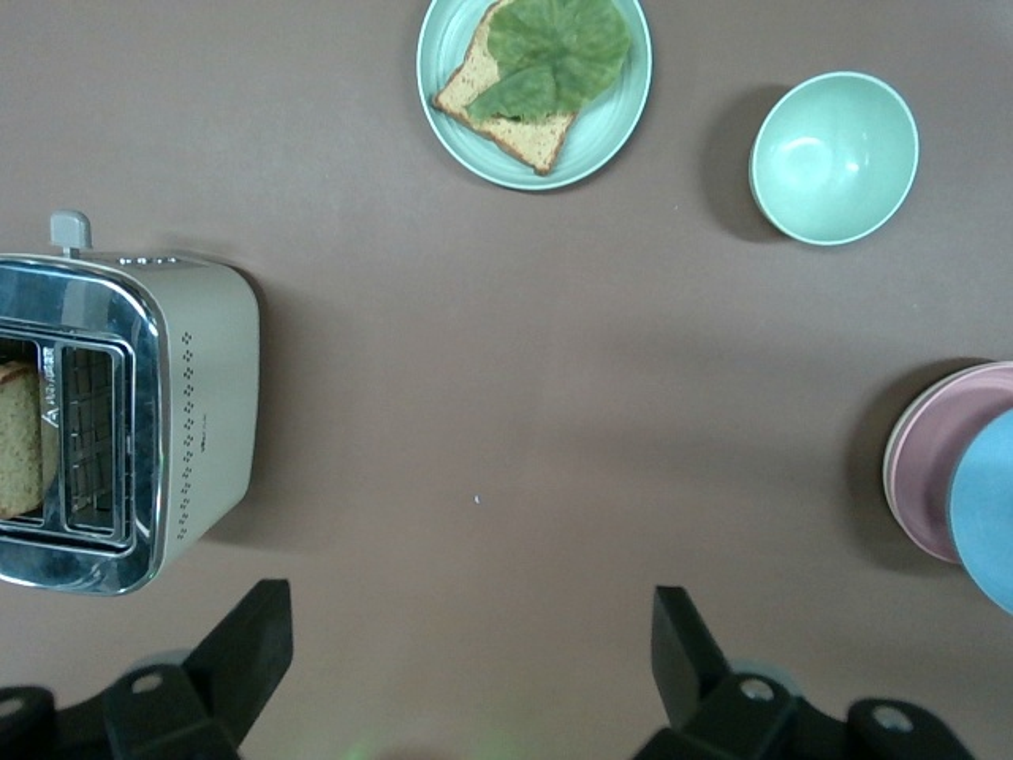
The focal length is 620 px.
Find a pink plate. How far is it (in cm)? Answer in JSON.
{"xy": [929, 436], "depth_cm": 57.1}
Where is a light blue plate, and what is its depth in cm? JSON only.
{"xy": [983, 478], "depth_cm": 52.2}
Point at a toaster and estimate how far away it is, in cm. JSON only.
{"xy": [132, 352], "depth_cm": 42.0}
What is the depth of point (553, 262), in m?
0.571
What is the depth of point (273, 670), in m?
0.140
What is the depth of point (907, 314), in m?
0.575
